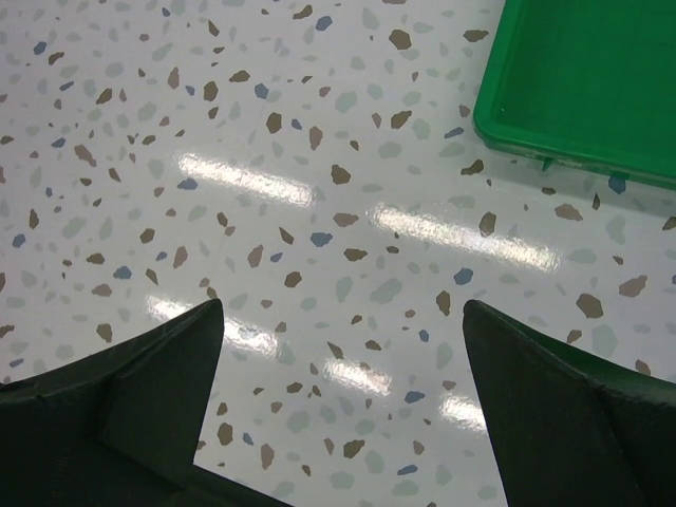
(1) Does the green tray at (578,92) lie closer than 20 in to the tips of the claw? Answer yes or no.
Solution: yes
